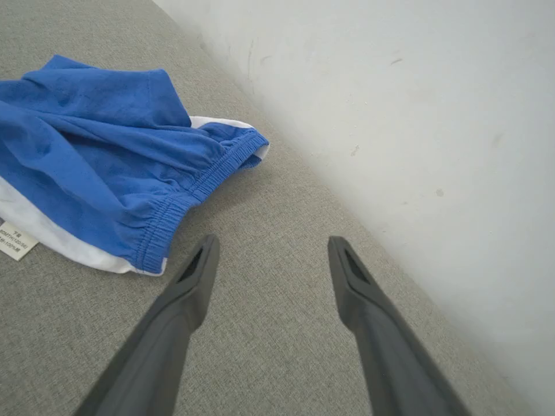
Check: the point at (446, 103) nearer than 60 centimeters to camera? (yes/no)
Yes.
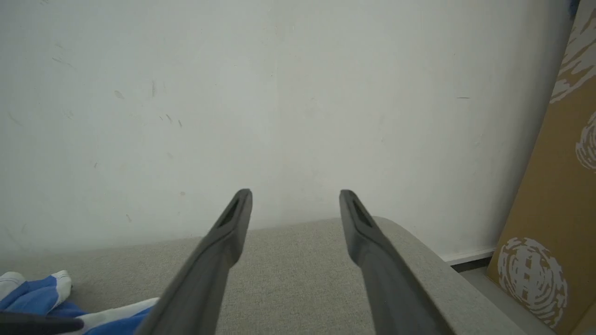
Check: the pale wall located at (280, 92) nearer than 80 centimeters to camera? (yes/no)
Yes.
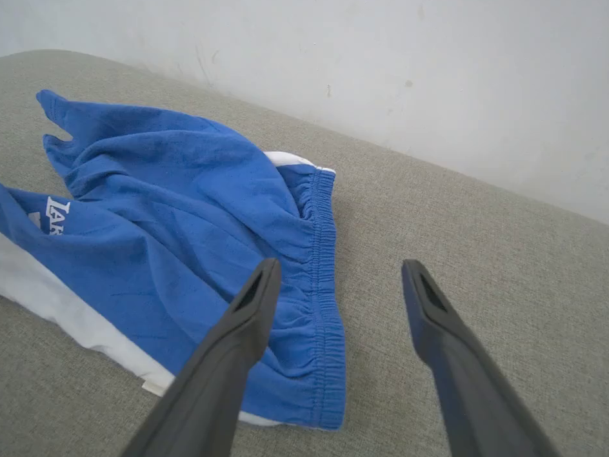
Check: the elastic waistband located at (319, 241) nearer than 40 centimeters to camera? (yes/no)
Yes.
